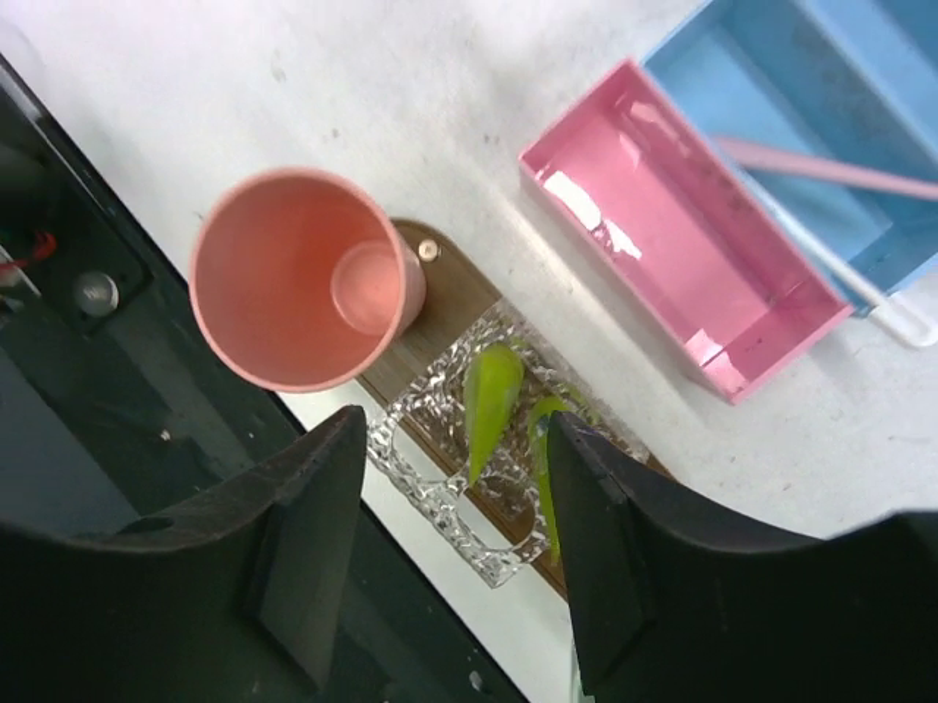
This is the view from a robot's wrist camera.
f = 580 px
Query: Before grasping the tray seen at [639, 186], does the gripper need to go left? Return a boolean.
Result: false
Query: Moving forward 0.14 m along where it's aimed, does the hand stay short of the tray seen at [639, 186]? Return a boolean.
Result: true
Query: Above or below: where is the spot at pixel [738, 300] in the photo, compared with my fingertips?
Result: above
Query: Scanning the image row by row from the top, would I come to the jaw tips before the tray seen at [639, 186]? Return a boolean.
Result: false
